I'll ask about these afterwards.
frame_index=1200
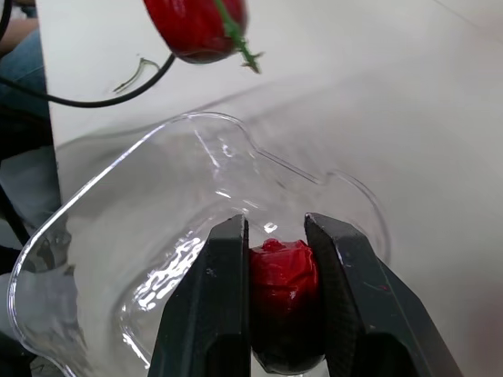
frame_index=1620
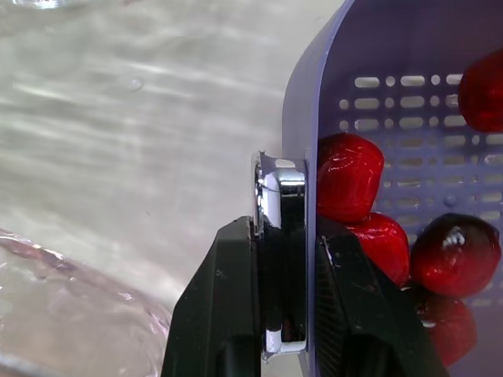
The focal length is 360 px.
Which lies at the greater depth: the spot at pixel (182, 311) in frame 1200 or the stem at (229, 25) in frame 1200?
The stem at (229, 25) in frame 1200.

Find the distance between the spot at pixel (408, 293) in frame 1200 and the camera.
0.064 metres.

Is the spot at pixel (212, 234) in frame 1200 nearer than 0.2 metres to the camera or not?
Yes.

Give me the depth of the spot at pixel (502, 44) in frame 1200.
0.295 metres.

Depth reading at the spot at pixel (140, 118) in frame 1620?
0.138 metres.

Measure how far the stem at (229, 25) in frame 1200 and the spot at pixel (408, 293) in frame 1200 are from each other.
0.076 metres.

